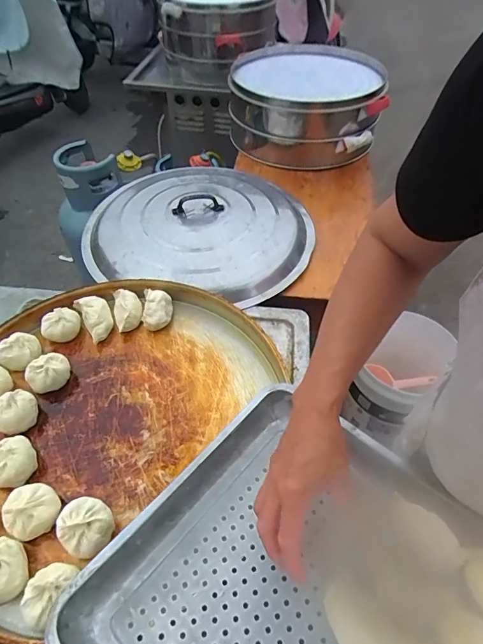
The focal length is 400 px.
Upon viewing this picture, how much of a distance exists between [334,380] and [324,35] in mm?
2644

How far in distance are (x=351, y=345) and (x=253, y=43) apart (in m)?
1.572

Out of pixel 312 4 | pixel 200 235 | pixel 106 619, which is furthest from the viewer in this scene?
pixel 312 4

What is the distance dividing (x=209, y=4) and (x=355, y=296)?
1479 mm

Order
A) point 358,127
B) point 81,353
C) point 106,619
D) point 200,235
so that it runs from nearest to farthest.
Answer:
point 106,619 < point 81,353 < point 200,235 < point 358,127

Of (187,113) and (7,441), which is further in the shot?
(187,113)

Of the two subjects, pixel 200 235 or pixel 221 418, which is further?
pixel 200 235

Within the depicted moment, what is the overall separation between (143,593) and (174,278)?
56.3 cm

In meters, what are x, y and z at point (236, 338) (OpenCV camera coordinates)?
(-0.009, 0.031, 0.748)

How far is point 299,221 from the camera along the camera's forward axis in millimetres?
998

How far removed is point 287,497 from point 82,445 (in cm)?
36.8

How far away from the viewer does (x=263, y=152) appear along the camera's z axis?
1.278 metres

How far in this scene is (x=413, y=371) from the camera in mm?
1188

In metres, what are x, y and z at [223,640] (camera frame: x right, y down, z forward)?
(-0.019, 0.335, 0.418)

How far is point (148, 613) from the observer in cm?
43.5

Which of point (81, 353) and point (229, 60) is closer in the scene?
point (81, 353)

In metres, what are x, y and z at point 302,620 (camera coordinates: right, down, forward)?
(0.065, 0.319, 0.425)

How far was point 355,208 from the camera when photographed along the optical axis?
109.4 cm

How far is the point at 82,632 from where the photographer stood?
423 mm

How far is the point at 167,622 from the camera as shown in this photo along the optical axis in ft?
1.412

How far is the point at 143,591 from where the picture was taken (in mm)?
450

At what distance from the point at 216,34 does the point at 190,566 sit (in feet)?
5.551

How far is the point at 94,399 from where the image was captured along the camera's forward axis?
0.658 m
